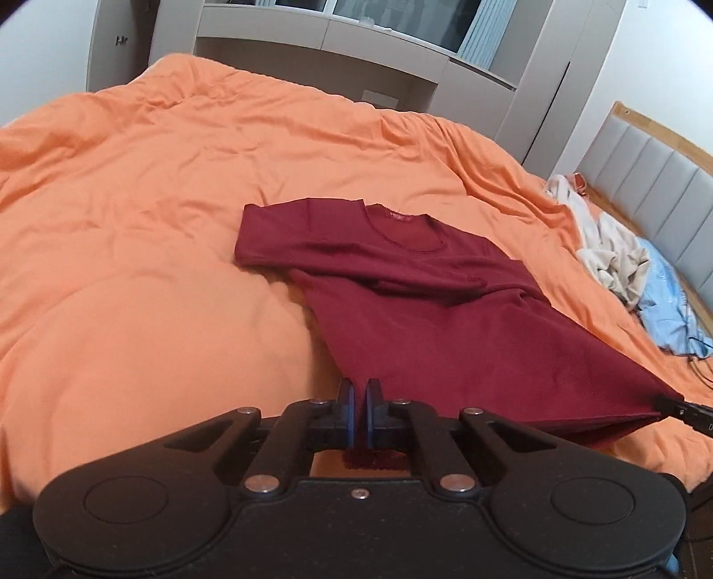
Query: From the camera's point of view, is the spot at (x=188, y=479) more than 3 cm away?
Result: Yes
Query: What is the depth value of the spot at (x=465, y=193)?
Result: 92.5 cm
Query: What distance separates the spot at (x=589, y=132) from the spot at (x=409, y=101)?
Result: 125.8 cm
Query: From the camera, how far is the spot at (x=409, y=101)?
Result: 189.5 cm
